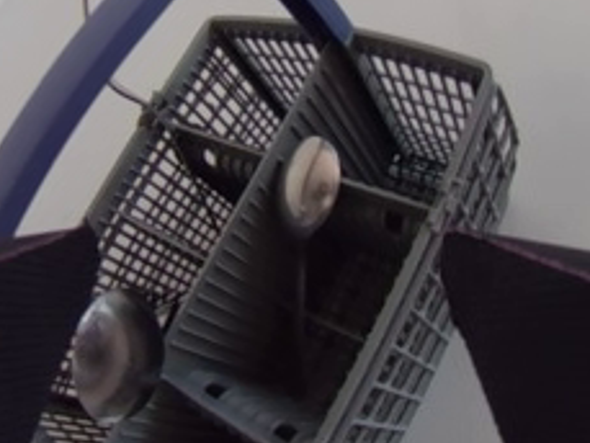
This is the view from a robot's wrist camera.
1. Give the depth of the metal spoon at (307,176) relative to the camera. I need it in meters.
The camera is separated from the metal spoon at (307,176) by 0.230 meters.
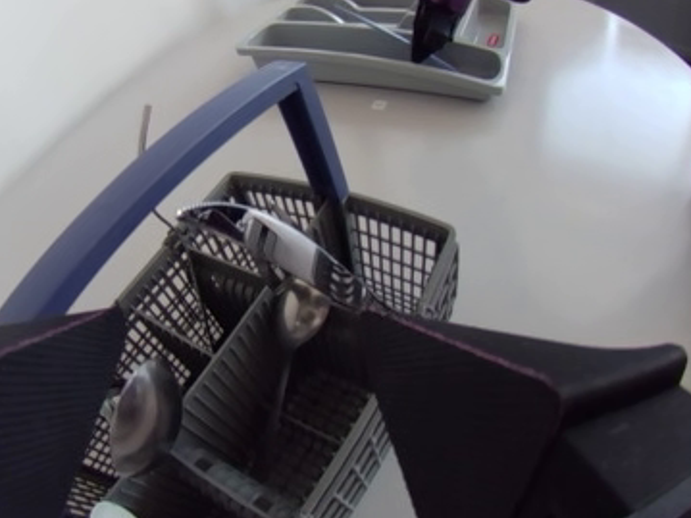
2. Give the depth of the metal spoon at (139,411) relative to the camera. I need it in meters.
The camera is separated from the metal spoon at (139,411) by 0.123 meters.
